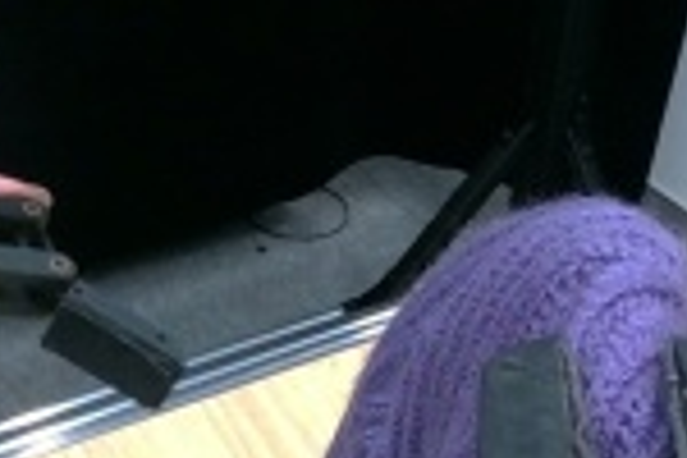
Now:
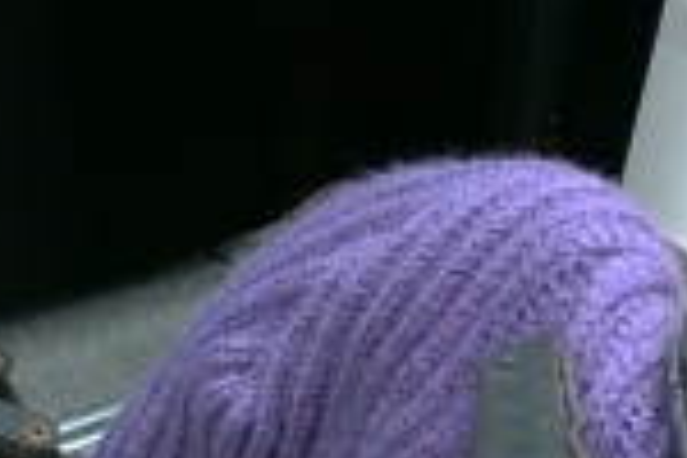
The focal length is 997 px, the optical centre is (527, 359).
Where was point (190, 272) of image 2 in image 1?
[231, 242]
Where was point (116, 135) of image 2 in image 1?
[165, 109]
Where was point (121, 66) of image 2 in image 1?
[170, 43]
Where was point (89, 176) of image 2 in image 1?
[138, 148]
